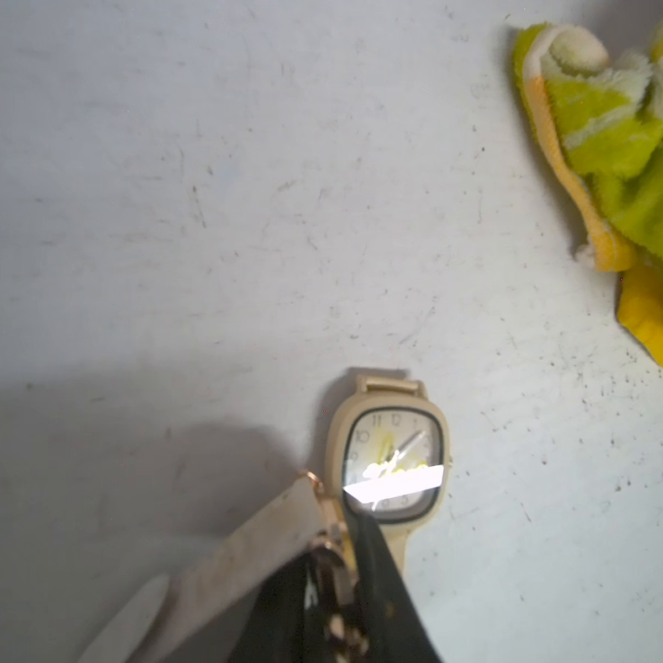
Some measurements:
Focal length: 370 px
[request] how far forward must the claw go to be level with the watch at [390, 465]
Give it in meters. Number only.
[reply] 0.01
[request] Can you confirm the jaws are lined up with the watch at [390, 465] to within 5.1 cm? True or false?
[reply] true
